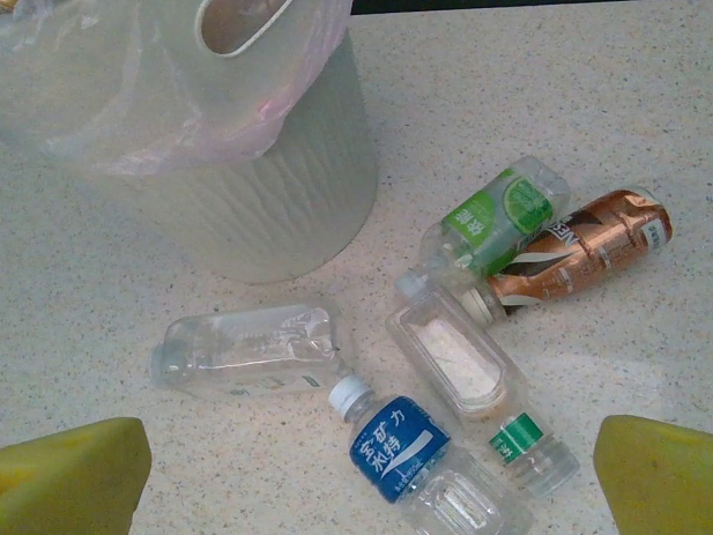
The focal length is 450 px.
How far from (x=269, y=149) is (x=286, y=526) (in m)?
0.286

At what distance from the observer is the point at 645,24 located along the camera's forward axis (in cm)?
47.8

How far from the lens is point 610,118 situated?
43.9 cm

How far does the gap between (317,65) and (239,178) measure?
0.085 meters

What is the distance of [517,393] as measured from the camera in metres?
0.309

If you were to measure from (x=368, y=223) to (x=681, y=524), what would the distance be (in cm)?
39.5

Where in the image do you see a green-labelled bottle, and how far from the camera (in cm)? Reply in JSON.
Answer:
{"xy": [500, 216], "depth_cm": 36.1}

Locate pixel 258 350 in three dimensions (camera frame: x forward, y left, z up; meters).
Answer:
(0.328, 0.071, -0.060)

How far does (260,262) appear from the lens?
0.396 m

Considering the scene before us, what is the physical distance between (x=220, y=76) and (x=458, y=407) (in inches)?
9.81

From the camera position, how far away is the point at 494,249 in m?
0.359

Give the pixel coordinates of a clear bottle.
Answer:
(245, 350)

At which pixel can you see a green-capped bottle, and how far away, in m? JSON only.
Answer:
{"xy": [460, 365], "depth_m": 0.318}

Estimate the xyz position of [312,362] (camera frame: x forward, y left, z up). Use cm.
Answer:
(32.1, 3.1, -6.7)

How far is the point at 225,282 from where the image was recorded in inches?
18.21

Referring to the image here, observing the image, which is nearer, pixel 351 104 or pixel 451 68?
pixel 351 104

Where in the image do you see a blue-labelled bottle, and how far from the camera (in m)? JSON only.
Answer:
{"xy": [398, 450], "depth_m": 0.298}

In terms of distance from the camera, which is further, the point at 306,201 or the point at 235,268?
the point at 235,268

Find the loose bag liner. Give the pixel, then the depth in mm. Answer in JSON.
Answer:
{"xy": [224, 117], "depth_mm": 233}

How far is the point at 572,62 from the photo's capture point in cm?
47.9

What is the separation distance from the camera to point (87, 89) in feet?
0.659

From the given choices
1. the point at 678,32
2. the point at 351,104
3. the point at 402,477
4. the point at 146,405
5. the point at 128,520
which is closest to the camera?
the point at 128,520

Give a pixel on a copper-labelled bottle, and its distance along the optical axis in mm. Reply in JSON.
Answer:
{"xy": [586, 249], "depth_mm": 333}
